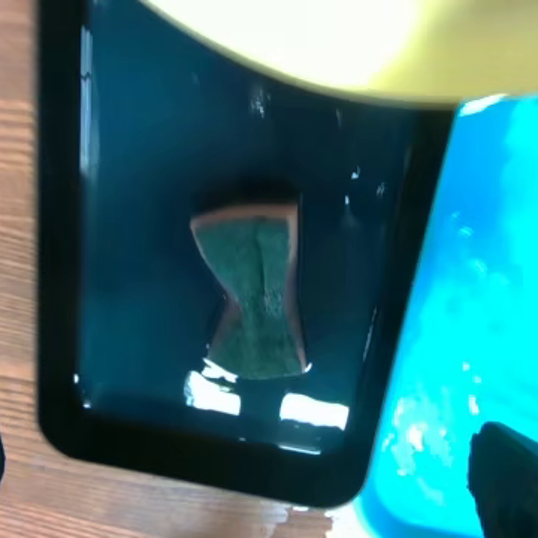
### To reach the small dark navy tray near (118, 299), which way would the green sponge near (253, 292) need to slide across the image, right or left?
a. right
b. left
b. left

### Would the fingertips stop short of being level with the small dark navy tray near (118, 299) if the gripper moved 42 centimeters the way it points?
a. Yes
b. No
b. No

